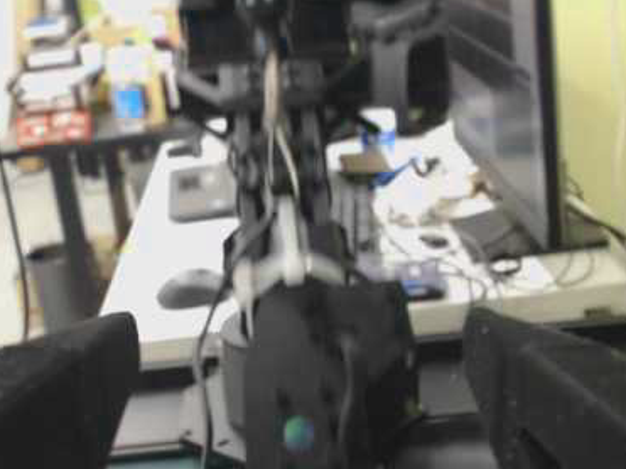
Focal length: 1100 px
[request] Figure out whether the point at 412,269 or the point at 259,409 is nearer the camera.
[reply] That would be the point at 259,409.
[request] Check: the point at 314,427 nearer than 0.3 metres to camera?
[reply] no
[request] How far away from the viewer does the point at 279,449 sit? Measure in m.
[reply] 0.532 metres from the camera.
